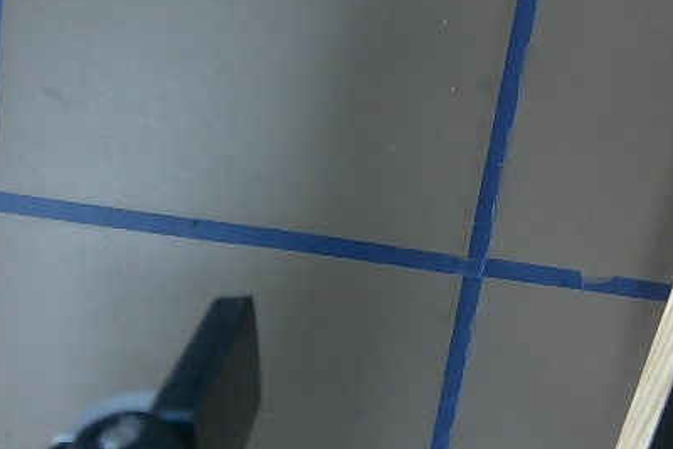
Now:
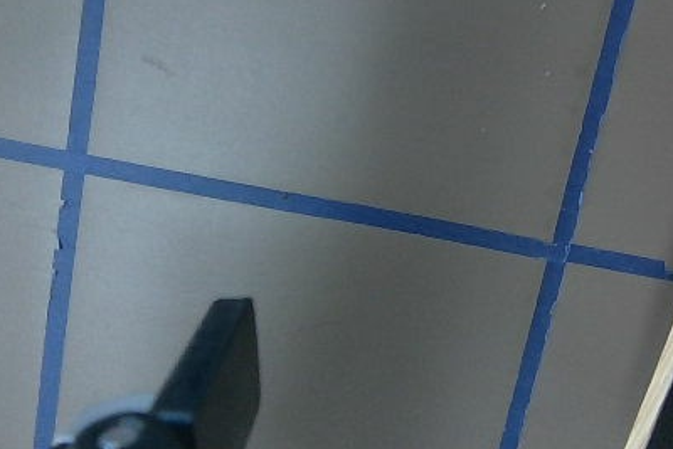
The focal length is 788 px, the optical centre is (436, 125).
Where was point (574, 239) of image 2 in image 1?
[489, 253]
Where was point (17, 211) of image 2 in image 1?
out of view
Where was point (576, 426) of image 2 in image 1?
[502, 442]
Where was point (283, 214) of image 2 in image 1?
[193, 242]
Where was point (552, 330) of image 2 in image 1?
[473, 346]
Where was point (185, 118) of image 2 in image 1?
[88, 149]
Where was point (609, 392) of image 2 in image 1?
[534, 406]
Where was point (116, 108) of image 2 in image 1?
[16, 141]
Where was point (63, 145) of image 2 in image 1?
out of view
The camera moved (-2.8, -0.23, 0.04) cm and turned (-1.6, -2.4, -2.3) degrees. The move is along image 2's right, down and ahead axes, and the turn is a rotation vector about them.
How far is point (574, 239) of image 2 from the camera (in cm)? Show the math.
Same point in image 1: (489, 253)
Lens distortion: small
With the camera's turn undone = (489, 253) rotated by (1.6, 2.4, 2.3) degrees = (517, 234)
Parallax in x = 517 - 574 = -57 px
Pixels from centre = 517 - 436 = 81 px
Depth = (focal length · move right - pixels from centre · move ahead) / parallax = (788 · (-2.8) - 81 · 0.04) / (-57) = (-2206.4 - 3.24) / (-57) = -2209.64 / (-57) = 38.8 cm
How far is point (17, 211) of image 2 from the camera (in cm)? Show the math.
Same point in image 1: out of view, so can't triangulate
Depth ≈ 38.5 cm
